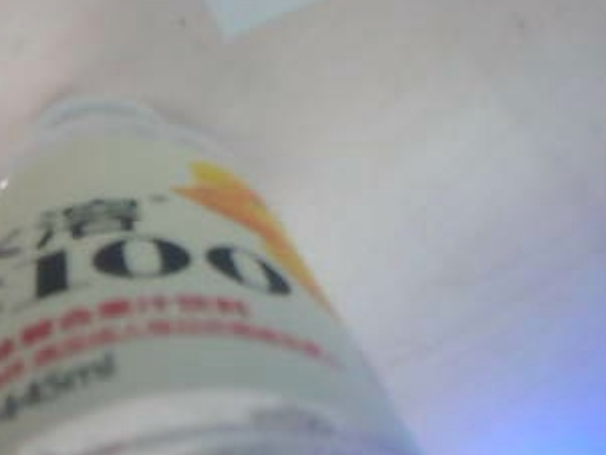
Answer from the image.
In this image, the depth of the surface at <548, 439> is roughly 28.6 cm.
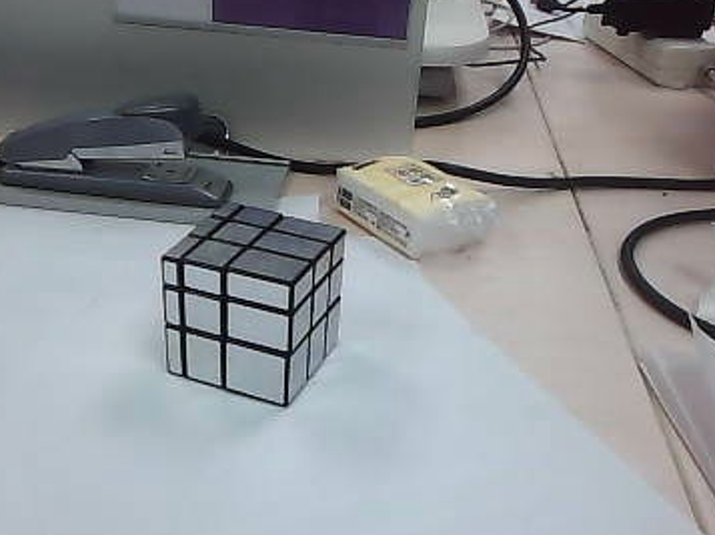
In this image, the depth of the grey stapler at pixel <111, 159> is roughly 52.2 cm.
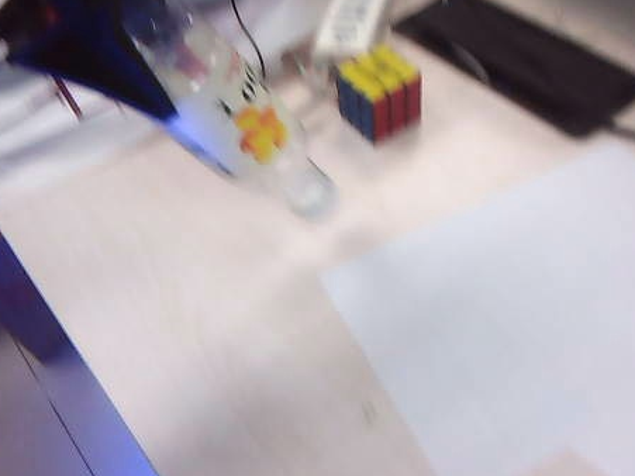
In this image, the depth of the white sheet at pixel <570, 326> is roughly 47.4 cm.
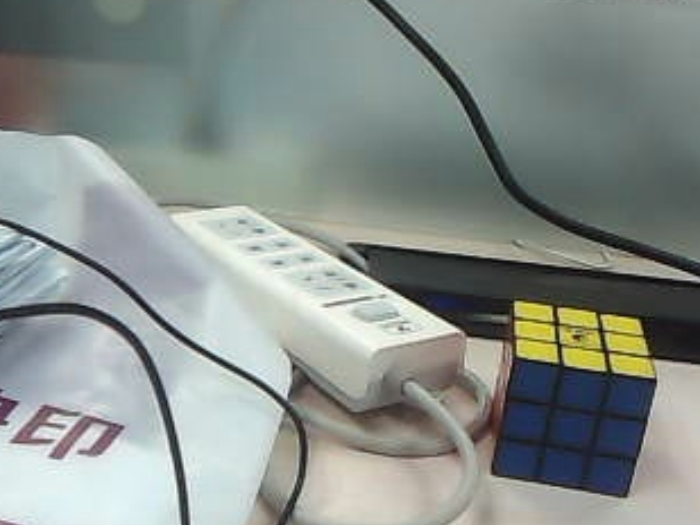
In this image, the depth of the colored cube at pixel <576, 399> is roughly 41.9 cm.
